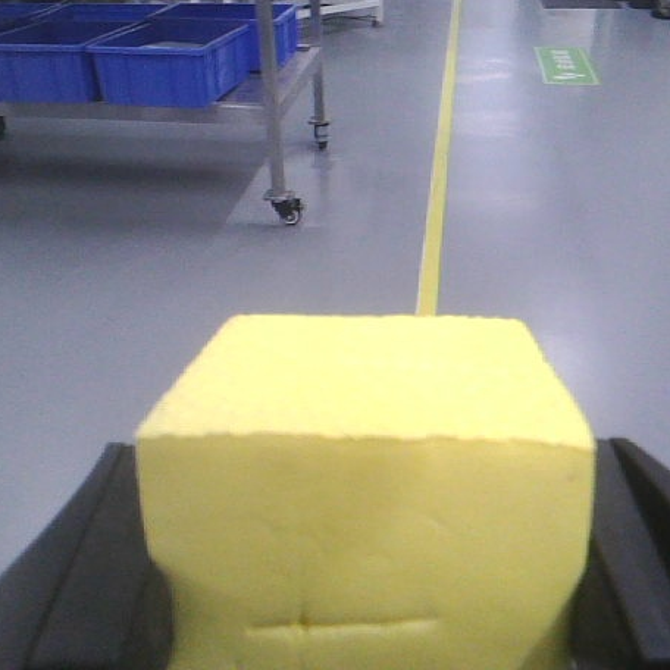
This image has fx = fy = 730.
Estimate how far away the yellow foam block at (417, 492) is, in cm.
8.1
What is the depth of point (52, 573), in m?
0.08
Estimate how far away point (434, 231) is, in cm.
227.4
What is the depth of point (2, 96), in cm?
215.9
